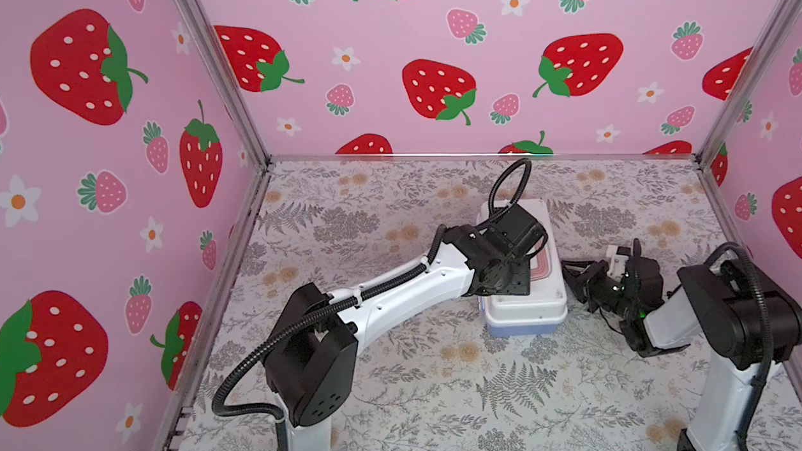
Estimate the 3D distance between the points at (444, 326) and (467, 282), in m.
0.388
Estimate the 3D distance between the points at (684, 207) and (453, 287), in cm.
80.0
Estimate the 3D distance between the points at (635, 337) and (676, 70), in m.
0.644
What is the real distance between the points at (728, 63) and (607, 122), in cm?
29.4
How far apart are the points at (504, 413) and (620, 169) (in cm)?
69.7
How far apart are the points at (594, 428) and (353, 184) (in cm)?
76.9
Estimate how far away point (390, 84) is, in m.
1.115
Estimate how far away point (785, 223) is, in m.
0.988
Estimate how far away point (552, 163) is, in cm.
123.6
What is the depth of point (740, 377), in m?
0.561
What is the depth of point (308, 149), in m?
1.266
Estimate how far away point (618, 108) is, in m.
1.169
